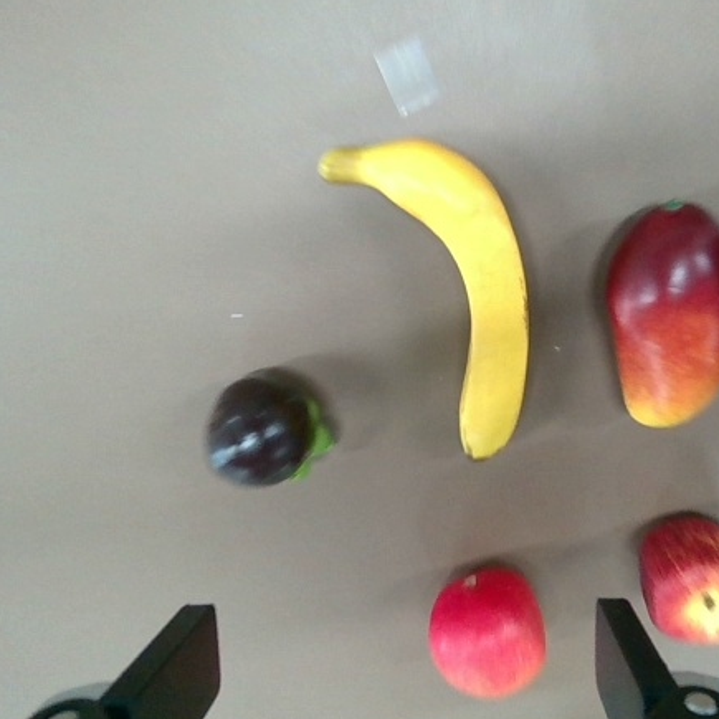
* **the round red fruit at 488,633 - width:** 7.4 cm.
* **depth order the round red fruit at 488,633 vs the yellow banana - farther:** The round red fruit.
* **depth of the small dark fruit at 261,432:** 34.7 cm.
* **range the small dark fruit at 261,432 to the yellow banana at 488,286:** 14.5 cm.
